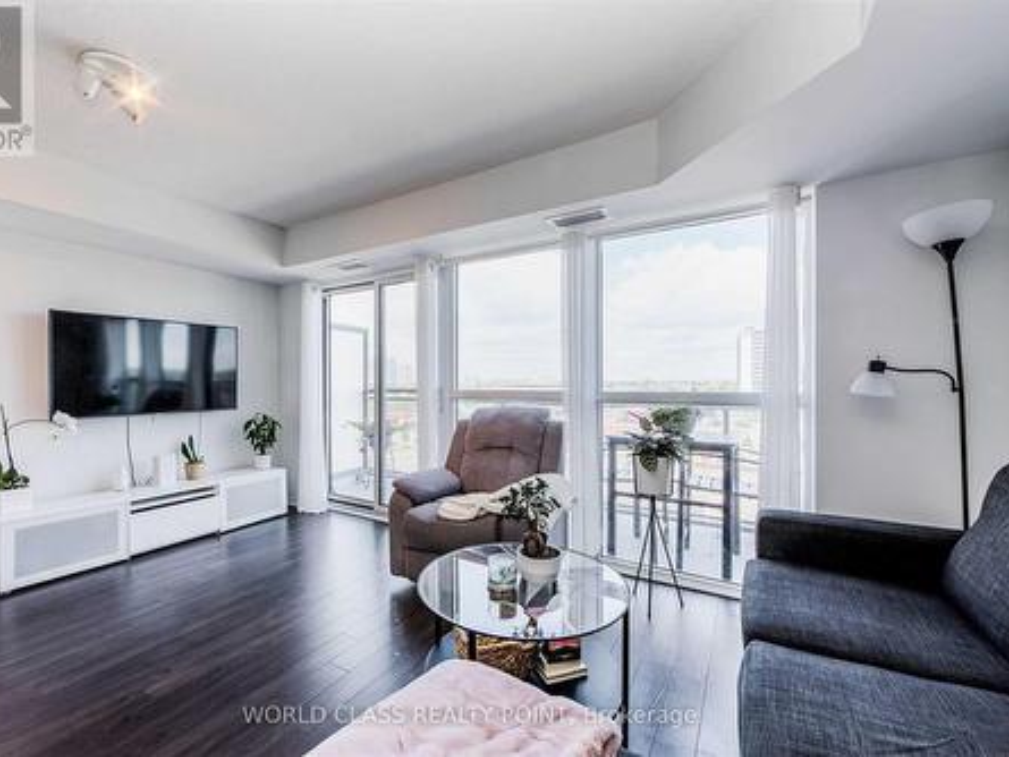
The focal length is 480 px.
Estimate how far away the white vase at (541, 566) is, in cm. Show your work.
Opposite edges: (518, 566), (560, 566)
Actual size ≈ 16.6 cm
Size in the image = 560 − 518 = 42 px
Distance = focal length × actual size / size in the image = 480 × 16.6 / 42 = 189.7 cm
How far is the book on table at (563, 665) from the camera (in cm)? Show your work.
Opposite edges: (539, 669), (587, 669)
Actual size ≈ 18.8 cm
Size in the image = 587 − 539 = 48 px
Distance = focal length × actual size / size in the image = 480 × 18.8 / 48 = 188.0 cm
